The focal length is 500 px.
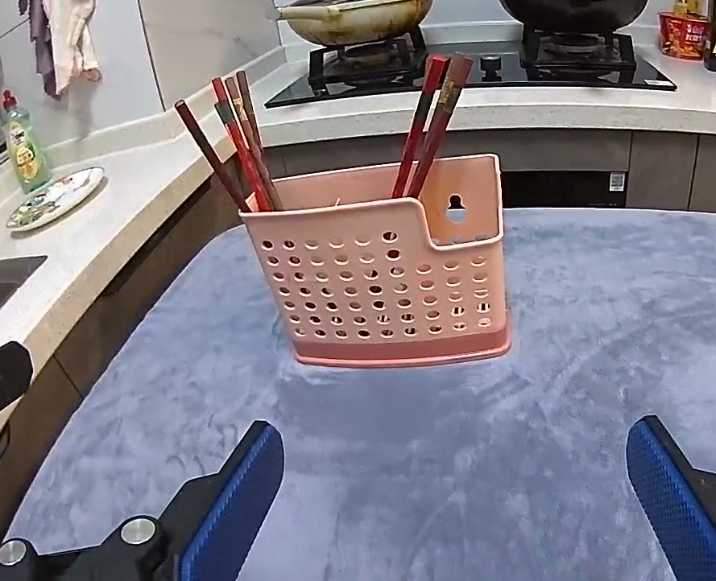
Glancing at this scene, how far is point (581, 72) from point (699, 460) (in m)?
0.764

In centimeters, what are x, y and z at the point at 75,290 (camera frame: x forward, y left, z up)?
(51.2, 33.1, 0.1)

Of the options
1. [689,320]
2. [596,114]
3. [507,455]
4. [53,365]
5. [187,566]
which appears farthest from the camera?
[596,114]

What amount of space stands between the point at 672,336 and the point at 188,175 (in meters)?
0.673

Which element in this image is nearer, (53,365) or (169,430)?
(169,430)

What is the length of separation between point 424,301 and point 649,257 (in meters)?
0.251

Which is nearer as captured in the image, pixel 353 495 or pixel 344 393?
pixel 353 495

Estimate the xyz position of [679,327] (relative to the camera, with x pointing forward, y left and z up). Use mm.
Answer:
(350, -263, -31)

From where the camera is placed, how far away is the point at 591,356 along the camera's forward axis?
0.355m

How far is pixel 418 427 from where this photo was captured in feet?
1.129

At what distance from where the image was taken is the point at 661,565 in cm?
21.3

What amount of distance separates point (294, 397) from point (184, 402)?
4.25 inches

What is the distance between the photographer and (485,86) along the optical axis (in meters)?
0.782

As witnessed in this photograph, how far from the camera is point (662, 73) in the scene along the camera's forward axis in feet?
2.428

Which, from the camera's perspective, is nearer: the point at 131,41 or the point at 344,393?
the point at 344,393

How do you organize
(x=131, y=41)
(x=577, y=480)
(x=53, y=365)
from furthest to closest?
(x=131, y=41) → (x=53, y=365) → (x=577, y=480)

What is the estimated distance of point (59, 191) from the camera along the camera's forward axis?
772mm

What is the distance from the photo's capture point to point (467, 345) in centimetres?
38.1

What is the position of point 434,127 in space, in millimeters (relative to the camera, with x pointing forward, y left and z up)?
(305, -46, 104)

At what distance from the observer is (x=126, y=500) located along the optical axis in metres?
0.344

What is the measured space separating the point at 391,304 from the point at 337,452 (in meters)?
0.115

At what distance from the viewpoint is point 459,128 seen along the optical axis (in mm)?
737

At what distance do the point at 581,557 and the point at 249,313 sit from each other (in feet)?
1.246
